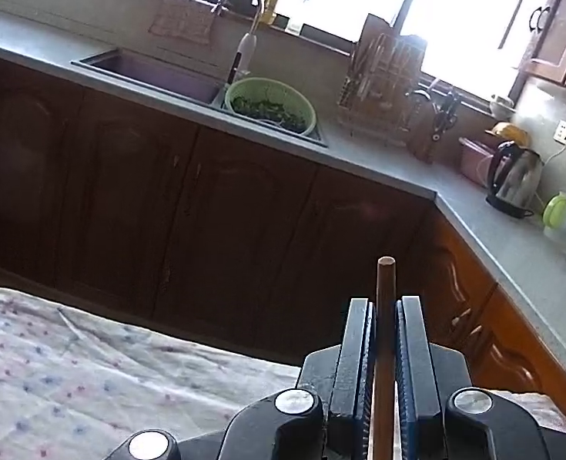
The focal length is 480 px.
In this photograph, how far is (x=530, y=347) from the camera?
0.813 metres

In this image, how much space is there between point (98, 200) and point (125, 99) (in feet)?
1.046

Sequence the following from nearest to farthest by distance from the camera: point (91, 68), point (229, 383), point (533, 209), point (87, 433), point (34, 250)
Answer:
point (87, 433)
point (229, 383)
point (91, 68)
point (34, 250)
point (533, 209)

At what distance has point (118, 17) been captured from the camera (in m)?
1.641

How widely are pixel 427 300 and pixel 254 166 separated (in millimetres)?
605

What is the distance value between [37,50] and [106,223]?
22.53 inches

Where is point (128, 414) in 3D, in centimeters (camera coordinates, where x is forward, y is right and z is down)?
(42.3, -15.5, 17.7)

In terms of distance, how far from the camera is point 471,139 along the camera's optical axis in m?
1.778

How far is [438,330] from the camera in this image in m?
1.160

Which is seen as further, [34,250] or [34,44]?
[34,250]

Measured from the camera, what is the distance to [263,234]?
1.415 m

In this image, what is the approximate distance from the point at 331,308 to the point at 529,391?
2.654ft

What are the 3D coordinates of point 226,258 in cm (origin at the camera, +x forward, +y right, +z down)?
(145.1, -17.6, 8.7)

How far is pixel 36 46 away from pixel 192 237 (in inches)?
30.93

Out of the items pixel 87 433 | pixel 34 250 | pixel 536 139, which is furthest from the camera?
pixel 536 139

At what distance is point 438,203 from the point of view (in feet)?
4.367

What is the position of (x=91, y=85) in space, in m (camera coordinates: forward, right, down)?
(1.204, -0.546, -0.378)

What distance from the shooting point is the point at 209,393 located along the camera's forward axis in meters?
0.484

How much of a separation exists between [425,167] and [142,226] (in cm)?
98.6

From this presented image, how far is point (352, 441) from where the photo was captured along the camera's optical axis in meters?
0.071

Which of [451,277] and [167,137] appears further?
[167,137]

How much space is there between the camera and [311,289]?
1502mm

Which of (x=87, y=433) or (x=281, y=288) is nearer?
(x=87, y=433)
